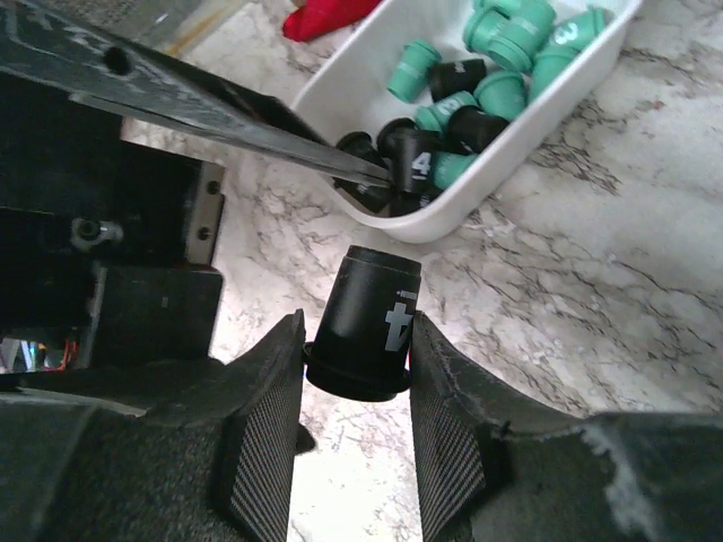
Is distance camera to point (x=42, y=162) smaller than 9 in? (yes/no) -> Yes
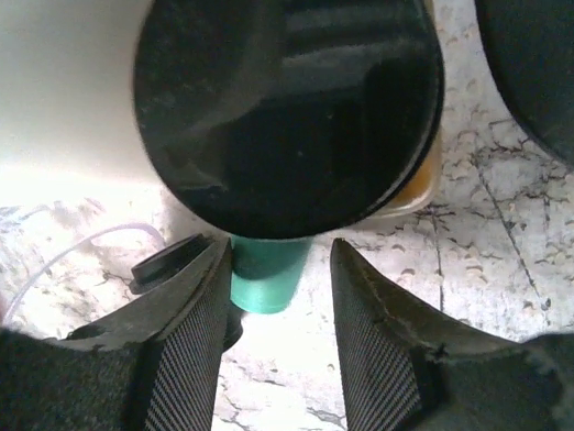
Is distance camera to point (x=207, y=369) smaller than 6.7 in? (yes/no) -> Yes
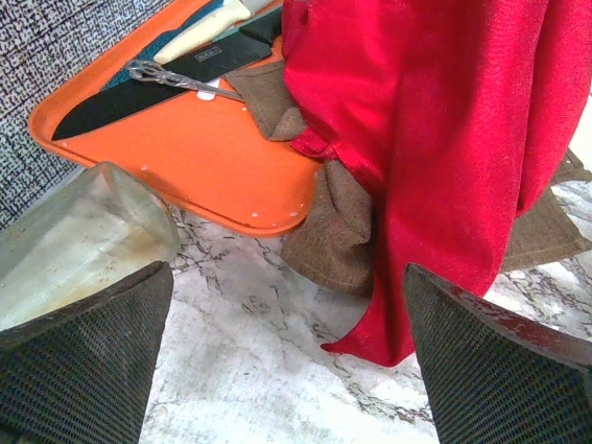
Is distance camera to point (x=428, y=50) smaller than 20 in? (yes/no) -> Yes
